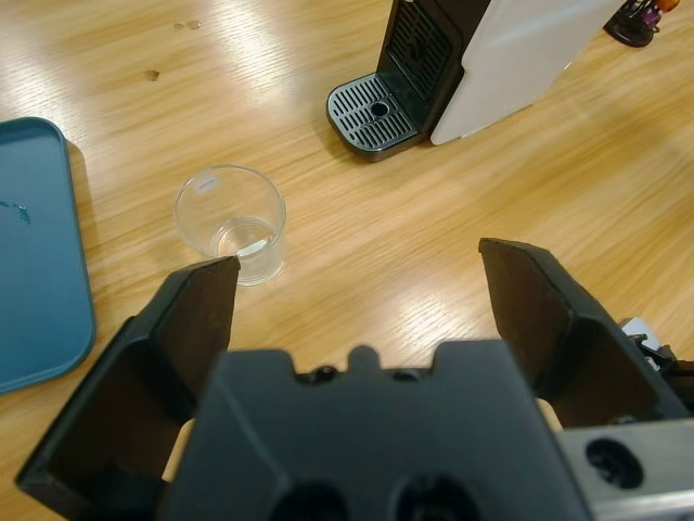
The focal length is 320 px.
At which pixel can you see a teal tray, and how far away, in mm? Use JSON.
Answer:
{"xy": [33, 250], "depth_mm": 266}

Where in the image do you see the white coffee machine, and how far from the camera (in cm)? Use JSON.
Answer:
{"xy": [510, 55], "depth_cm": 26.8}

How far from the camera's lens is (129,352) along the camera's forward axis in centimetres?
7.0

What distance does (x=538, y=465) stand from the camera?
0.04 metres

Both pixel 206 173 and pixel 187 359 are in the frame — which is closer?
pixel 187 359

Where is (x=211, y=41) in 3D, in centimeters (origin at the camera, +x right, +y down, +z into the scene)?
(-15.6, -26.3, 35.1)

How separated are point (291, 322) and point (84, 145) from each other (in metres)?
0.26

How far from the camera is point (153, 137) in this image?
31.1cm

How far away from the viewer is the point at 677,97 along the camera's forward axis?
46.8cm

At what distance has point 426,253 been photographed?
1.078ft

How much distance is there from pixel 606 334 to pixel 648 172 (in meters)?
0.50

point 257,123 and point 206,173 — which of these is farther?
point 257,123

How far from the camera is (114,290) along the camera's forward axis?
0.27m

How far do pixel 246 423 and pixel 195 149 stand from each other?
0.34m

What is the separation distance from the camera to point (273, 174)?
322 millimetres

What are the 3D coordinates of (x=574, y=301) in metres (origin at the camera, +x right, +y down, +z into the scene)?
(0.051, 0.005, 0.075)

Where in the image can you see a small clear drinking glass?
(230, 223)

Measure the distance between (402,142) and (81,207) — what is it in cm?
30.6

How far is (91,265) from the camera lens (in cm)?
27.2
